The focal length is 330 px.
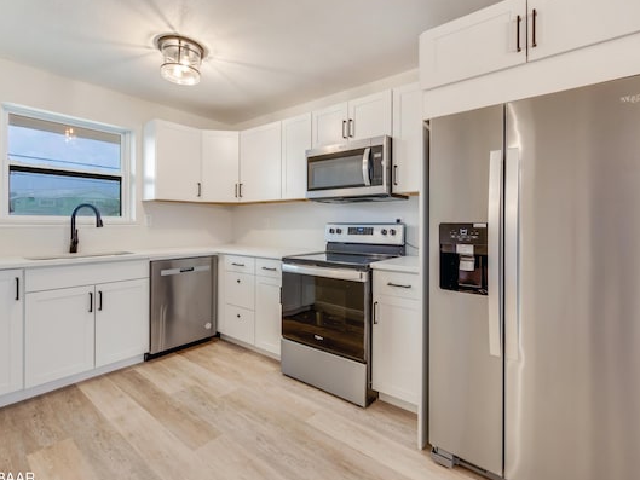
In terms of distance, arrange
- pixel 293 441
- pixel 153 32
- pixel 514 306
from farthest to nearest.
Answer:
pixel 153 32, pixel 293 441, pixel 514 306

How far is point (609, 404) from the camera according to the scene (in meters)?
1.21

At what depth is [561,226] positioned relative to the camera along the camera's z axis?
1285mm

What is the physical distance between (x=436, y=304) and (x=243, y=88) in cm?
260

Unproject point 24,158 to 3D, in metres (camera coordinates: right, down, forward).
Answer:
(-2.44, -0.67, 2.78)

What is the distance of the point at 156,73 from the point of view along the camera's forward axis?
2.77 metres

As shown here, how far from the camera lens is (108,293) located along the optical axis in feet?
8.48

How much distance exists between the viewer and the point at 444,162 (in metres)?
1.59

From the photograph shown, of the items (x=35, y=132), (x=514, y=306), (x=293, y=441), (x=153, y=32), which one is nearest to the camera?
(x=514, y=306)

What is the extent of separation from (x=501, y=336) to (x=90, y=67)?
134 inches

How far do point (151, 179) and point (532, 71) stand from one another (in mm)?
3109

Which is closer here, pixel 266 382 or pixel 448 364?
pixel 448 364

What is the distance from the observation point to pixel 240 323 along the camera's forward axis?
3.09 metres

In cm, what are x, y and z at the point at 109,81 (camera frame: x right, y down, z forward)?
(-184, -139, 294)

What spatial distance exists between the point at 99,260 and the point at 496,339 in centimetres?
265

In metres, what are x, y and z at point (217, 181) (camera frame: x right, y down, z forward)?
(-1.08, -0.61, 3.49)

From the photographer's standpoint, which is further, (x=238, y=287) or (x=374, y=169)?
(x=238, y=287)

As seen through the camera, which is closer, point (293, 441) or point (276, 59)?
point (293, 441)

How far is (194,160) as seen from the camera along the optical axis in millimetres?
3398

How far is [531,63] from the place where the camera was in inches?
55.1

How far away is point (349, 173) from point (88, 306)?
2.19 metres

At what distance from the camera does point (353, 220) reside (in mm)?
3026

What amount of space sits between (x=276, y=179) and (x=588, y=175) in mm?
2442
